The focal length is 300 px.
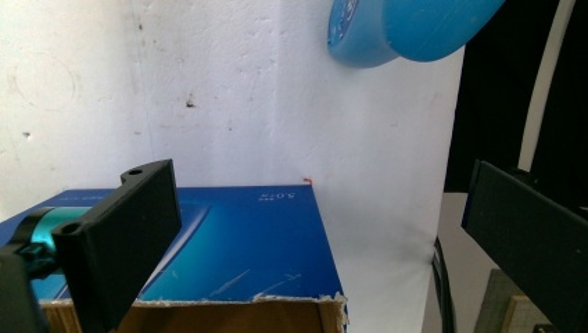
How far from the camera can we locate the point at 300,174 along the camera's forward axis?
305 mm

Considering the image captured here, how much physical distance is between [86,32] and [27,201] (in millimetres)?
177

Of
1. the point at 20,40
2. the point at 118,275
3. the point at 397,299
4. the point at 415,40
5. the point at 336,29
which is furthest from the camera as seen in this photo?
the point at 397,299

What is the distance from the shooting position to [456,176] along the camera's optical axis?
38.6 cm

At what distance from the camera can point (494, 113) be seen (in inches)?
13.79

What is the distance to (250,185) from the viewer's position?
0.305m

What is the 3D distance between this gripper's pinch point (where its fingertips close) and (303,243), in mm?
102

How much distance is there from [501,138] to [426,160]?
0.413 feet

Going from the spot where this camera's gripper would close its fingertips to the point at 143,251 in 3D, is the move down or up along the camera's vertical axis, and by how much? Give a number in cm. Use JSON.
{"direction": "down", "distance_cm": 2.0}

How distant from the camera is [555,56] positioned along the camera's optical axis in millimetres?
325

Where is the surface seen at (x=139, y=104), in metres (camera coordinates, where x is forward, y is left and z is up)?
(0.276, 0.143, 0.057)

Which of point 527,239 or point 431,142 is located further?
point 431,142

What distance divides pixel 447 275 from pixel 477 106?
7.74 inches

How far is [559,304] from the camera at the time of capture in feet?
0.220

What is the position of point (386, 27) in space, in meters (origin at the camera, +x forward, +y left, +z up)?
(0.133, -0.041, 0.062)

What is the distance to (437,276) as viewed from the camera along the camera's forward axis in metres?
0.333

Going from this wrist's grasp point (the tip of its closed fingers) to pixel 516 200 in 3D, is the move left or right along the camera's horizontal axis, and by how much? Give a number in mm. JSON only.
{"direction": "right", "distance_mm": 48}

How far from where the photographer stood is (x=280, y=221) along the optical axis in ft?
0.758

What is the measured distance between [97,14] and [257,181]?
200 millimetres

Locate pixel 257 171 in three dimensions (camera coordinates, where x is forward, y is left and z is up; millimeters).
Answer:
(301, 37, -5)

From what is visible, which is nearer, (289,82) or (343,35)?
(343,35)

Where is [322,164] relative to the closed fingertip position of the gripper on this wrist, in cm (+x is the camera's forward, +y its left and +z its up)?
(19.1, -1.8, 0.4)

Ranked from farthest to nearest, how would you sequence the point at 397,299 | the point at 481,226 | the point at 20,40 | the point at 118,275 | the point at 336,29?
the point at 397,299 > the point at 20,40 > the point at 336,29 > the point at 481,226 > the point at 118,275

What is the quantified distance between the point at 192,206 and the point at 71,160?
13.6 cm

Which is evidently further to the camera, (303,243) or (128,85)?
(128,85)

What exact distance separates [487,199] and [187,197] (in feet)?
0.799

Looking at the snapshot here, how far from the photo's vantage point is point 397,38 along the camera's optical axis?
0.433ft
